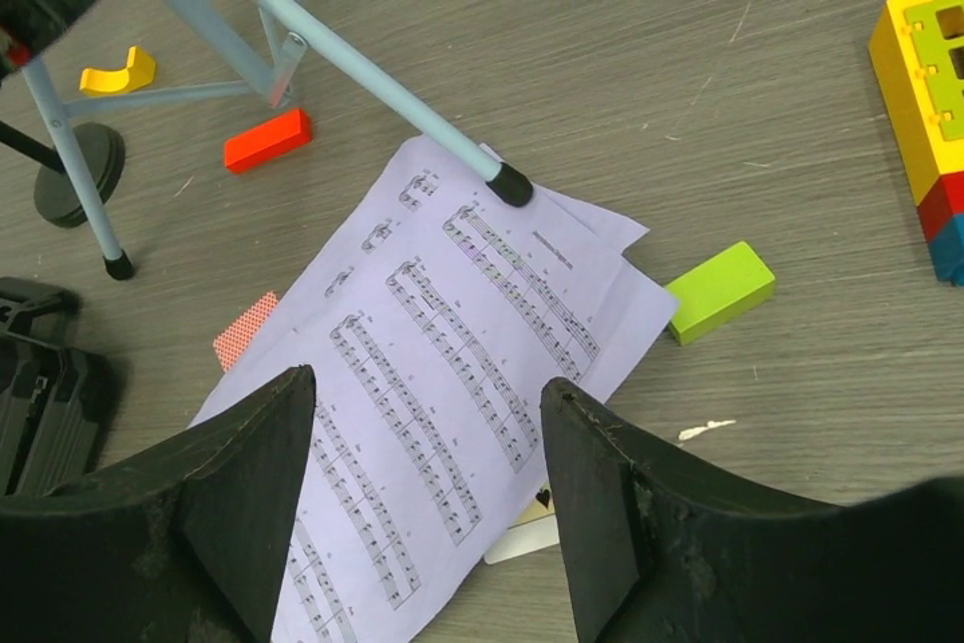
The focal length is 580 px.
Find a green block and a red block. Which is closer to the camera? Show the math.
Green block: at (726, 287), depth: about 27.5 cm
Red block: at (280, 134), depth: about 45.1 cm
Compare the depths: 27.5 < 45.1
Closer: green block
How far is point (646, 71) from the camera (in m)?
0.35
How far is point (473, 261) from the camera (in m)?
0.36
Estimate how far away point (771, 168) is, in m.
0.31
